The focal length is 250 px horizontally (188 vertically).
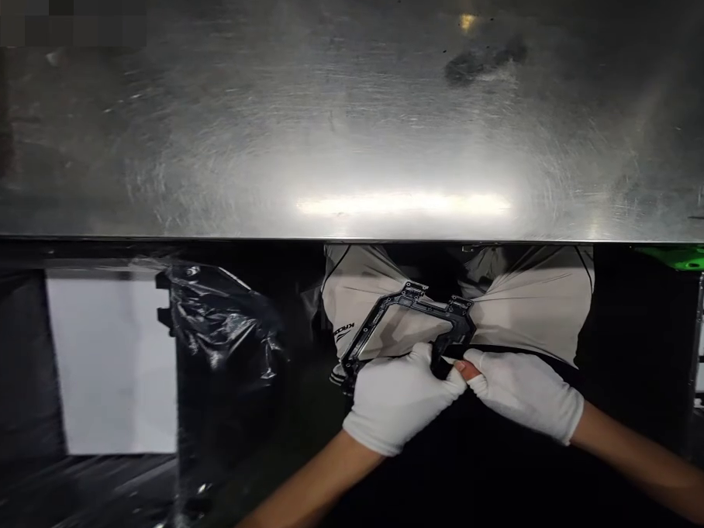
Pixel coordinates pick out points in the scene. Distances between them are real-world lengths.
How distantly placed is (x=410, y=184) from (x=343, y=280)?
0.298m

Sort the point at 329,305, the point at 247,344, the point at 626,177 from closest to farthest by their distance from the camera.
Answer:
1. the point at 626,177
2. the point at 247,344
3. the point at 329,305

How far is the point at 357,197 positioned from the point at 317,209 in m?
0.040

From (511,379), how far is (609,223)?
0.779ft

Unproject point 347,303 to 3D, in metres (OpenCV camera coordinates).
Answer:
(-0.005, 0.090, 0.471)

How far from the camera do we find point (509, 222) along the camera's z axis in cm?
21.2

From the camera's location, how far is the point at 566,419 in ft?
0.616

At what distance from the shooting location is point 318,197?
0.266m

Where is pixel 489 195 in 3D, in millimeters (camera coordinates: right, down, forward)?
(127, -89, 218)

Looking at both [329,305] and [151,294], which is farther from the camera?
[151,294]

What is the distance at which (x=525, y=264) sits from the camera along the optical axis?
34.7 cm

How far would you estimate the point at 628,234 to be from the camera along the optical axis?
17.5 centimetres

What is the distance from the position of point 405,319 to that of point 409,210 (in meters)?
0.261

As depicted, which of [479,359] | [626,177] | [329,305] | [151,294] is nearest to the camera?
[626,177]

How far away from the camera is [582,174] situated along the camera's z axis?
0.187 metres

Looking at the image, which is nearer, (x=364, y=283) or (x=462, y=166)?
(x=462, y=166)

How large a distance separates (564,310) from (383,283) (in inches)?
12.29

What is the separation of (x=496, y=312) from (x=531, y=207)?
9.34 inches

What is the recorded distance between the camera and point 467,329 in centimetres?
30.5

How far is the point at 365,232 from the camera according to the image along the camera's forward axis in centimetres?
25.6

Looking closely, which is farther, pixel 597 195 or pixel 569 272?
pixel 569 272

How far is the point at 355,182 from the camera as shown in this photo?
0.838 ft

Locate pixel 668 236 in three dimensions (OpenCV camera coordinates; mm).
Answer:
(309, -38, 162)
